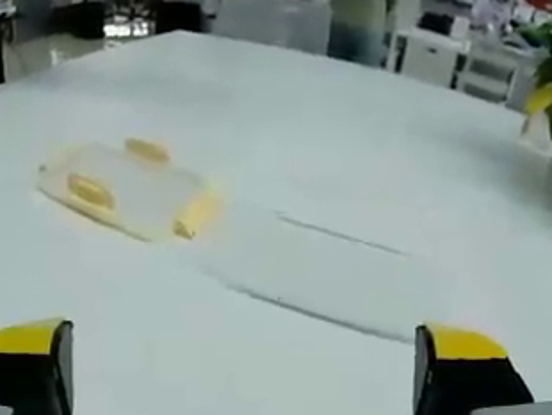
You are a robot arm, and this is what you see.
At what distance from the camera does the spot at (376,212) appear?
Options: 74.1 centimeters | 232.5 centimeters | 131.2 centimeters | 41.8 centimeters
41.8 centimeters
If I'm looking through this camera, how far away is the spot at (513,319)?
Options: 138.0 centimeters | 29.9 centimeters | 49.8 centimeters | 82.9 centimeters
29.9 centimeters
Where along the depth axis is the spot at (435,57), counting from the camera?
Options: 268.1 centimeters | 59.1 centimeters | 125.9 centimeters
268.1 centimeters
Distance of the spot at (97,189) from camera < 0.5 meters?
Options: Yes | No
Yes
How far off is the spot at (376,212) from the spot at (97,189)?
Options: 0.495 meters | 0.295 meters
0.295 meters
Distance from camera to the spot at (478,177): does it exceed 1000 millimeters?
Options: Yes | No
No
